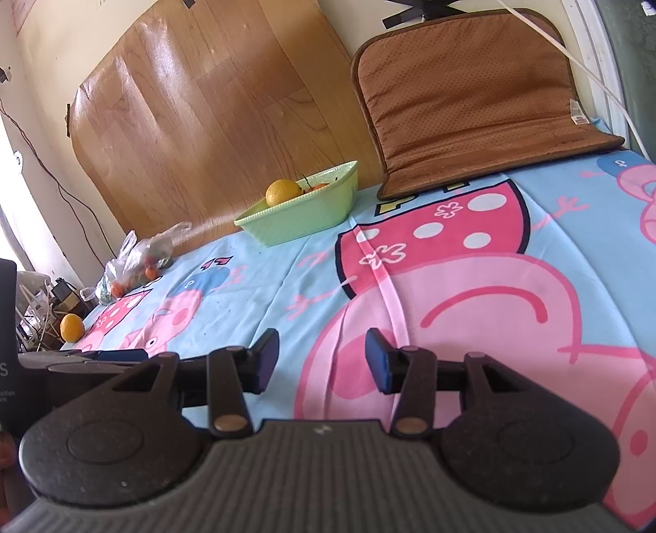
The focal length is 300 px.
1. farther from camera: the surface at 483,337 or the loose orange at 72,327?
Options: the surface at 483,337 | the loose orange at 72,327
the loose orange at 72,327
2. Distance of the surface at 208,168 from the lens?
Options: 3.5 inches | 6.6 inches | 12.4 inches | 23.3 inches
23.3 inches
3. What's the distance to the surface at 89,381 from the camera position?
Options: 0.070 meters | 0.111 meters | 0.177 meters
0.111 meters
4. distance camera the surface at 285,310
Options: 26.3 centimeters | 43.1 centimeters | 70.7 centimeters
26.3 centimeters
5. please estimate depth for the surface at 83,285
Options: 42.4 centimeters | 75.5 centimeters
75.5 centimeters
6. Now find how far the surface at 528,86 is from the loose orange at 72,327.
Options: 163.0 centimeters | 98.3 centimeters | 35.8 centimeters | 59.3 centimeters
98.3 centimeters
